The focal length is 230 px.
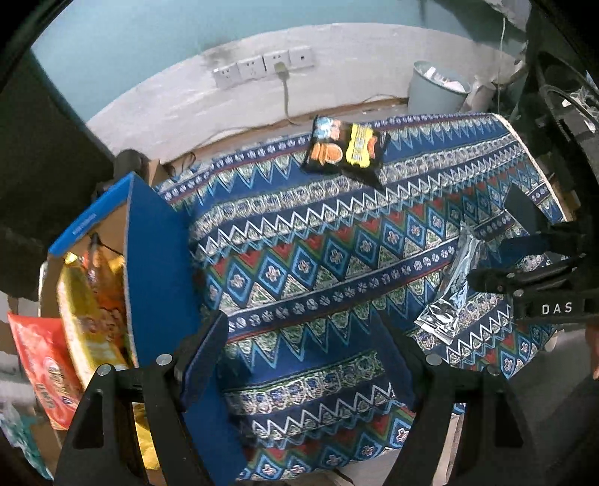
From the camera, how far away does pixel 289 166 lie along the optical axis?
0.928 ft

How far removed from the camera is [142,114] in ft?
1.826

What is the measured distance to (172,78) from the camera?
491 millimetres

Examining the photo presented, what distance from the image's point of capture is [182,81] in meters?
0.520

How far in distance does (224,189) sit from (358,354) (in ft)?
0.793

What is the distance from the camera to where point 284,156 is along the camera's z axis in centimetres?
28.4

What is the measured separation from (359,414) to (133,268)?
0.235 meters

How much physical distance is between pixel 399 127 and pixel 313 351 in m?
0.324

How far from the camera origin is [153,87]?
1.602 feet

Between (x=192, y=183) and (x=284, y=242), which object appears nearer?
(x=284, y=242)

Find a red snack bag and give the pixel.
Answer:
[40, 366]

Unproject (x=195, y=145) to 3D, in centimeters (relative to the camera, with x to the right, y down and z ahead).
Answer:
(-41.1, -42.7, 78.3)

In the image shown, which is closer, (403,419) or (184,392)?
(184,392)

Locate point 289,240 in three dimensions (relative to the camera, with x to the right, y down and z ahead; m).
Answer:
(-0.010, -0.012, 0.249)

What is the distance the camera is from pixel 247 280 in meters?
0.228

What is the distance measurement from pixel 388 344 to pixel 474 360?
0.190 metres

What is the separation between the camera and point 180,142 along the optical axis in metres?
0.744

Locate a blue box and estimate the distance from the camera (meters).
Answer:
(149, 261), 0.168 meters

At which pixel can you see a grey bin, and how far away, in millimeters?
[436, 87], 510 millimeters

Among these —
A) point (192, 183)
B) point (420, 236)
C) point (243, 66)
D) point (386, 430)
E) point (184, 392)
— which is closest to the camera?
point (184, 392)
